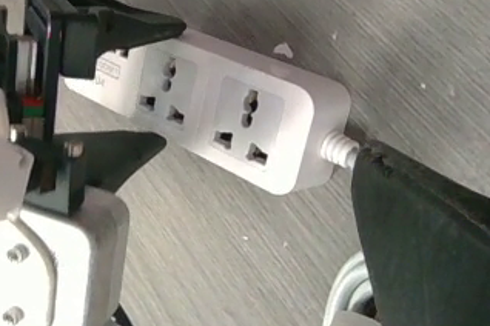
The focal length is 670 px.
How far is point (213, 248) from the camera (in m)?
0.348
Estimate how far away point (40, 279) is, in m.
0.182
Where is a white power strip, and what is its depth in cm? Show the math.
Location: (236, 105)
Edges: (194, 151), (245, 49)
Apparent size = sqrt((245 - 194)^2 + (151 - 49)^2) = 114 px
True size: about 5.3 cm
Distance from the camera = focal length * true size / apparent size = 670 * 5.3 / 114 = 31.1 cm
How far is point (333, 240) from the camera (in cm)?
30.1
